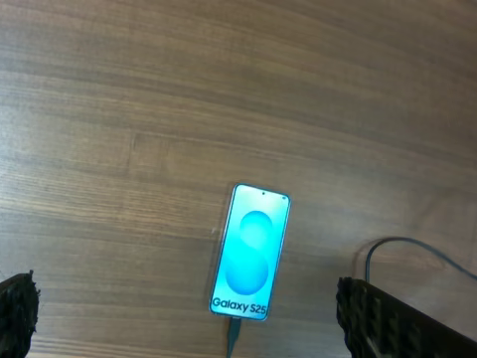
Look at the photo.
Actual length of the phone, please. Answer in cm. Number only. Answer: 14.6
